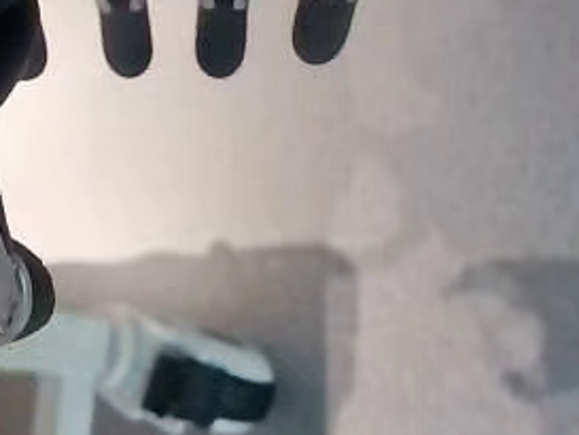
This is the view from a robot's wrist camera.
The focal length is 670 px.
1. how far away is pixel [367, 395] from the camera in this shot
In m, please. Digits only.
0.50
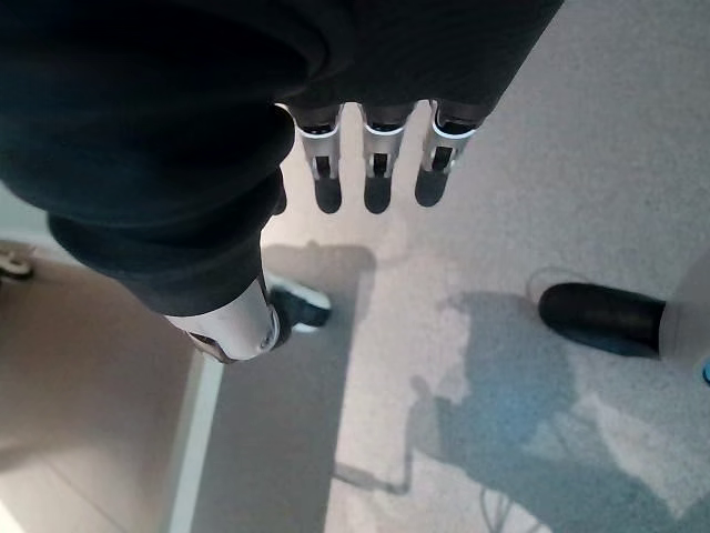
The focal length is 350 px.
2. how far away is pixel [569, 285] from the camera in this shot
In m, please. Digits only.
0.39
